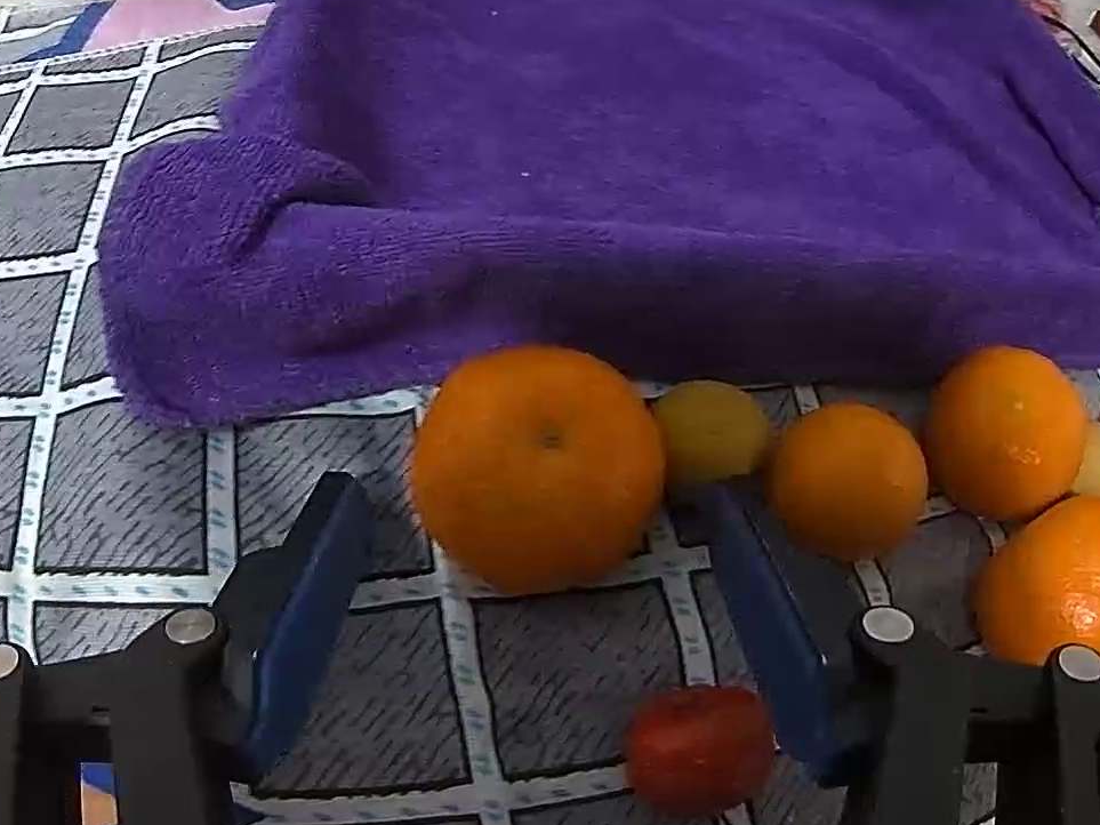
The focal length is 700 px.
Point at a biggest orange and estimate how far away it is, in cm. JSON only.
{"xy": [539, 450], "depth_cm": 10.2}
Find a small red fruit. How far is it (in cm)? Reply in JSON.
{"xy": [698, 750], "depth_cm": 8.8}
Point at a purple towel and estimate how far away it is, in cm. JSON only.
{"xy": [673, 135], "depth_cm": 19.4}
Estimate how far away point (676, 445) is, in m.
0.122
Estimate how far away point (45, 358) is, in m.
0.123
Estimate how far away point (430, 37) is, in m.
0.200
